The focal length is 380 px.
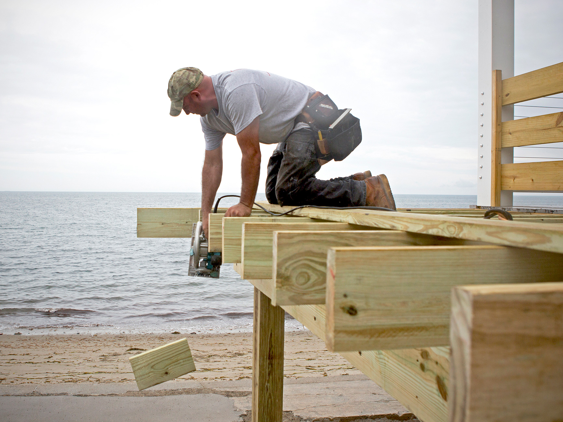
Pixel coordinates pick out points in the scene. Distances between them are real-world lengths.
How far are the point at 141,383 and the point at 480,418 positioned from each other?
2.99 metres

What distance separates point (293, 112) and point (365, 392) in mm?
3972

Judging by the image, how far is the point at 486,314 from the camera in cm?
46

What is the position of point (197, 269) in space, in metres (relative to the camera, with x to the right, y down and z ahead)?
(-0.59, 0.42, 2.70)

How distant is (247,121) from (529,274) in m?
2.12

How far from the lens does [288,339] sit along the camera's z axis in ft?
29.1

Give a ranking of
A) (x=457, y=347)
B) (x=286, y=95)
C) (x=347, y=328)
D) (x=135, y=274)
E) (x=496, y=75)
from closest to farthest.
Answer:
(x=457, y=347) → (x=347, y=328) → (x=286, y=95) → (x=496, y=75) → (x=135, y=274)

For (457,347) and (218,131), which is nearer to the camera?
(457,347)

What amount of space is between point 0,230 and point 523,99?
35980mm

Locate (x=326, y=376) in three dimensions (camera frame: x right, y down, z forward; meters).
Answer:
(0.71, 2.61, 5.95)

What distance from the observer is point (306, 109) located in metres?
3.04

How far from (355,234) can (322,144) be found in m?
2.09

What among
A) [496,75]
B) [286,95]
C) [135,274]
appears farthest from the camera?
[135,274]

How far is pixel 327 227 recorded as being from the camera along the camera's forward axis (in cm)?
140

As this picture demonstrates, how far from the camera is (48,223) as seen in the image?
36.0m

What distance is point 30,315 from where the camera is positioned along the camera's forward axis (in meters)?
10.7

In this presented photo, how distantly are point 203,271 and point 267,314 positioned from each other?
63cm

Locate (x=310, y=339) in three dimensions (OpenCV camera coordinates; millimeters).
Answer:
(700, 3029, 8956)

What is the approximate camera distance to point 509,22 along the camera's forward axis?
14.2 feet

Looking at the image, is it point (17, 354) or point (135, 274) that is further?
point (135, 274)

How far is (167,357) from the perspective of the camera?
301 cm

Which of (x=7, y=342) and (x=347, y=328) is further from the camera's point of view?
(x=7, y=342)

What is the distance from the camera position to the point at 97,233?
3015 cm
